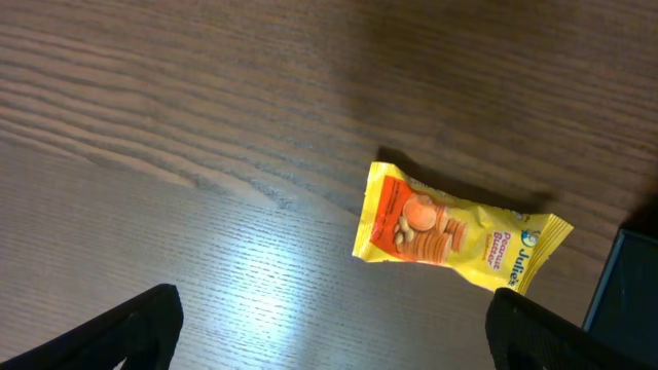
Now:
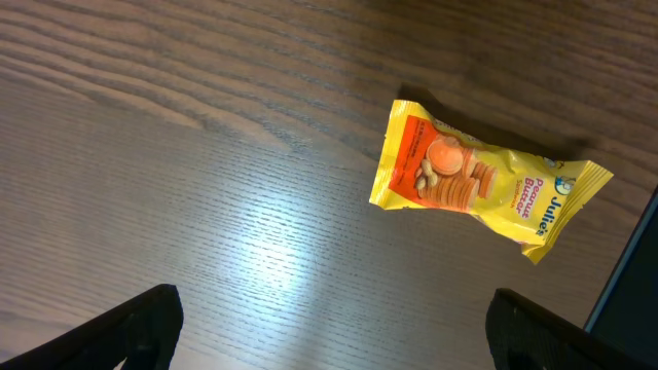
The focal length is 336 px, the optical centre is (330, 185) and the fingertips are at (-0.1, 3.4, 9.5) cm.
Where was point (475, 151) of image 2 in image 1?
[446, 208]
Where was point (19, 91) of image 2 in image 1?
[21, 154]
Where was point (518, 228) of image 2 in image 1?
[491, 279]
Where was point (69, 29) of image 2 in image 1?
[74, 99]
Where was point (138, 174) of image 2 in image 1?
[131, 230]
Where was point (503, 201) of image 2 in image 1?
[475, 254]
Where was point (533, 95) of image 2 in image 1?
[498, 154]
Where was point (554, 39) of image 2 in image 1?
[513, 106]
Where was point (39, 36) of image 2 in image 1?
[45, 105]
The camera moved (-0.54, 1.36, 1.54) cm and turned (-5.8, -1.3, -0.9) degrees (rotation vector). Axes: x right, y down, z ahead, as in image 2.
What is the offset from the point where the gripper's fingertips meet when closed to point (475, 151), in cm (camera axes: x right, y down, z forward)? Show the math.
Match in image 1: (446, 208)
Lens distortion: small
With the camera's turn undone = (446, 208) rotated by (5.8, 1.3, 0.9) degrees = (454, 176)
Parallax in y = 176 - 151 = 25 px
Pixels from centre = 176 - 185 = -9 px
Depth = (focal length × move down - pixels from centre × move ahead) / parallax = (336 × 1.36 - (-9) × 1.54) / 25 = (456.96 - (-13.86)) / 25 = 470.82 / 25 = 18.8 cm
Right of the camera = (x - centre x) × depth / focal length = (475 - 330) × 18.8 / 336 = 8.1 cm
Down from the camera = (y - centre y) × depth / focal length = (151 - 185) × 18.8 / 336 = -1.9 cm
Offset = (right, down, depth) - fingertips = (8.1, -1.9, 18.8) - (-0.1, 3.4, 9.5) = (8.2, -5.3, 9.3) cm
Would closing now pinch that exact spot? no
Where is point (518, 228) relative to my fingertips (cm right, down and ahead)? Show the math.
Match in image 1: (491, 279)
Lens distortion: small
With the camera's turn undone = (491, 279) rotated by (5.8, 1.3, 0.9) degrees = (495, 247)
Parallax in x = 495 - 518 = -23 px
Pixels from centre = 495 - 330 = 165 px
Depth = (focal length × move right - pixels from centre × move ahead) / parallax = (336 × (-0.54) - 165 × 1.54) / (-23) = (-181.44 - 254.1) / (-23) = -435.54 / (-23) = 18.9 cm
Right of the camera = (x - centre x) × depth / focal length = (518 - 330) × 18.9 / 336 = 10.6 cm
Down from the camera = (y - centre y) × depth / focal length = (228 - 185) × 18.9 / 336 = 2.4 cm
Offset = (right, down, depth) - fingertips = (10.6, 2.4, 18.9) - (-0.1, 3.4, 9.5) = (10.7, -1.0, 9.4) cm
Would closing now pinch that exact spot? no
